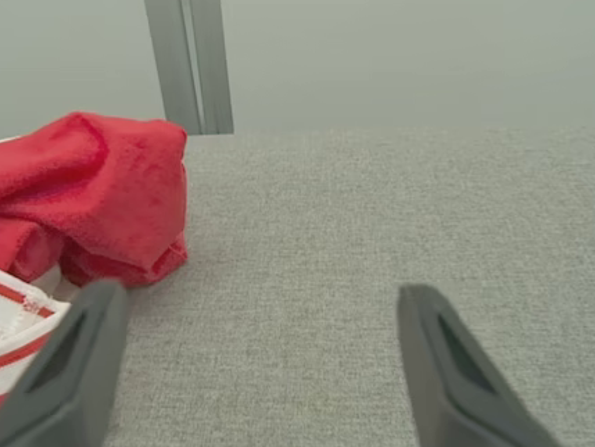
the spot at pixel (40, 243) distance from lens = 0.240 metres
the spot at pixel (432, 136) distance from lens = 0.439 metres
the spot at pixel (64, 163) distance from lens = 0.244 metres
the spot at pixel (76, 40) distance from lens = 0.727 metres
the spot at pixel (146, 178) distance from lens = 0.261 metres
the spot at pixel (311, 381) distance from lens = 0.248 metres
